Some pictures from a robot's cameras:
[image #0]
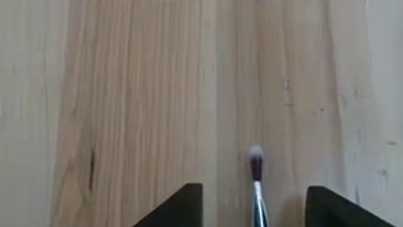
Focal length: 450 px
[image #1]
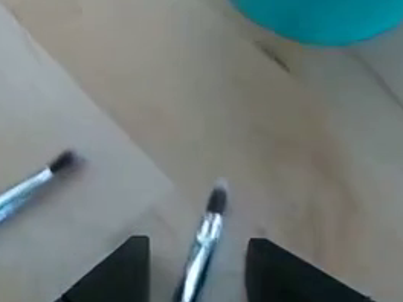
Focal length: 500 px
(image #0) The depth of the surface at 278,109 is 0.125 m.
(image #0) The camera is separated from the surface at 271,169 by 0.120 m.
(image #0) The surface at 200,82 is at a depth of 0.128 m.
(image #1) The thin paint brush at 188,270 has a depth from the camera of 0.112 m.
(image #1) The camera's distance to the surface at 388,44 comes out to 0.141 m.
